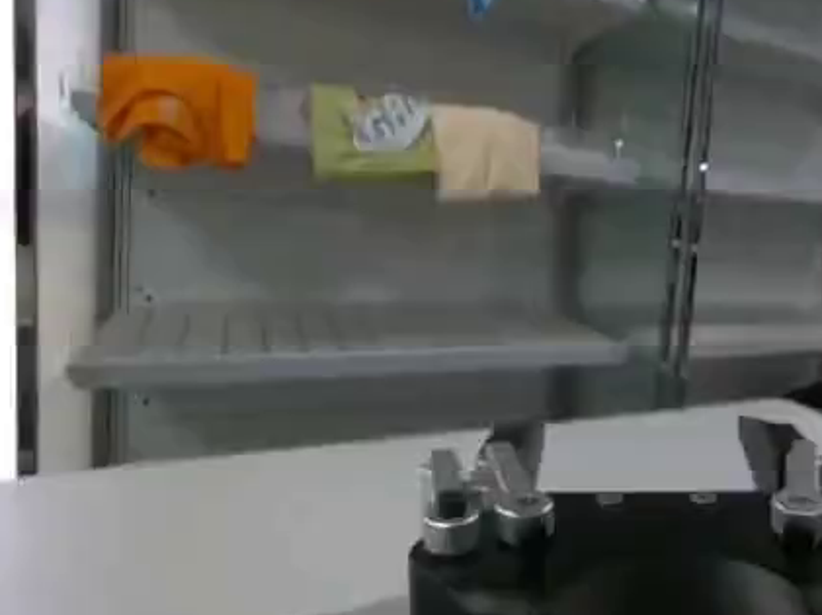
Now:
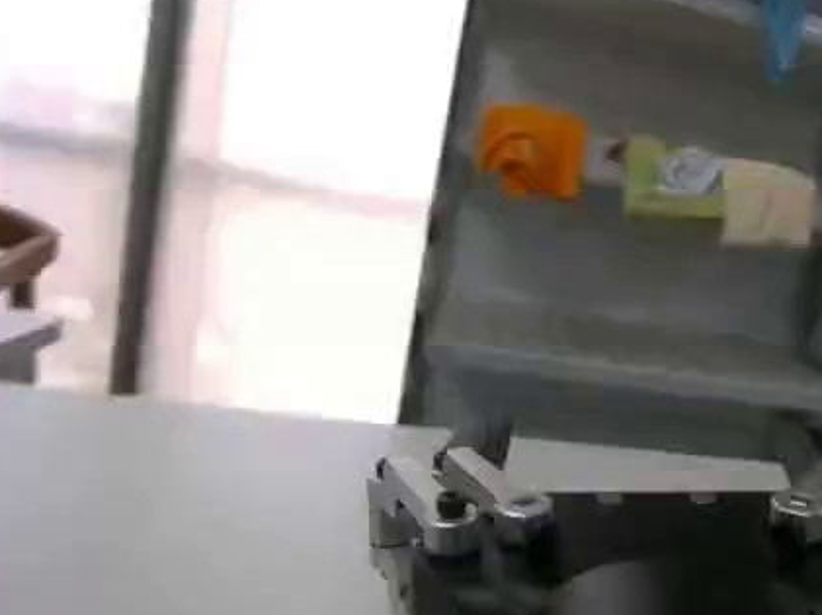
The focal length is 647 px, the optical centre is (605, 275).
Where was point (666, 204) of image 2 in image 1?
[367, 161]
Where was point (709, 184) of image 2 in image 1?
[417, 135]
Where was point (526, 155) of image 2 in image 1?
[168, 116]
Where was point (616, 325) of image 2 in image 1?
[355, 308]
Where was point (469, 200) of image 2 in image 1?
[140, 184]
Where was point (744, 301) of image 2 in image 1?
[501, 263]
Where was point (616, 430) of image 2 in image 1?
[376, 424]
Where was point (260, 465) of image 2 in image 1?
out of view
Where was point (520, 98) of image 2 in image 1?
[192, 56]
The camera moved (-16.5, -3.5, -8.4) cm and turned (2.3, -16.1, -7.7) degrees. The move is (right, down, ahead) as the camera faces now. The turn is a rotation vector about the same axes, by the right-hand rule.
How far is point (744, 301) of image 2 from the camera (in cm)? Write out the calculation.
Same point in image 1: (501, 263)
Lens distortion: small
Corrected for the turn = (501, 263) rotated by (-2.3, 16.1, 7.7) degrees = (684, 288)
Parallax in x = 684 - 744 = -60 px
Pixels from centre = 684 - 605 = 79 px
Depth = (focal length × move right - pixels from centre × move ahead) / parallax = (647 × (-16.5) - 79 × (-8.4)) / (-60) = (-10675.5 - (-663.6)) / (-60) = -10011.9 / (-60) = 166.9 cm
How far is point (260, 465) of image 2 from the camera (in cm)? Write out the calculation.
Same point in image 1: out of view, so can't triangulate
Estimated depth ≈ 46.9 cm
